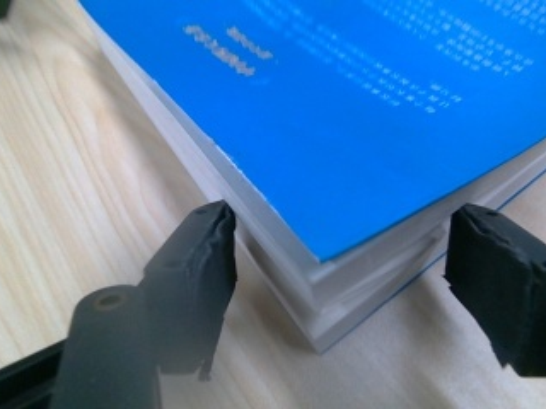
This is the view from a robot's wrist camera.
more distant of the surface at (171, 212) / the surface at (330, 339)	the surface at (171, 212)
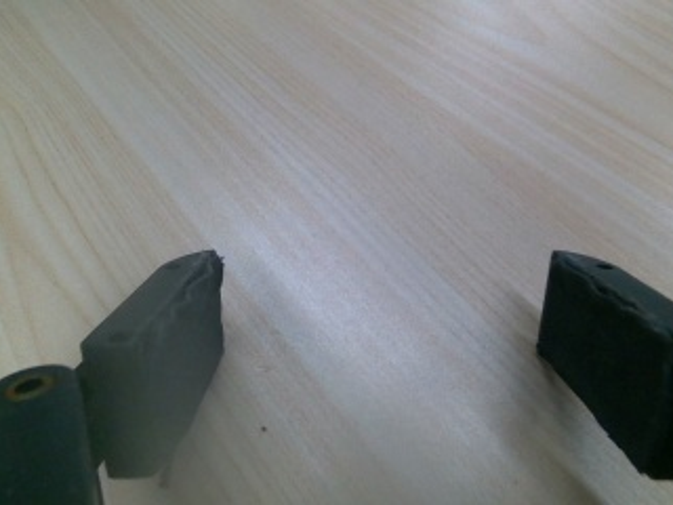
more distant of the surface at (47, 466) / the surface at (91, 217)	the surface at (91, 217)
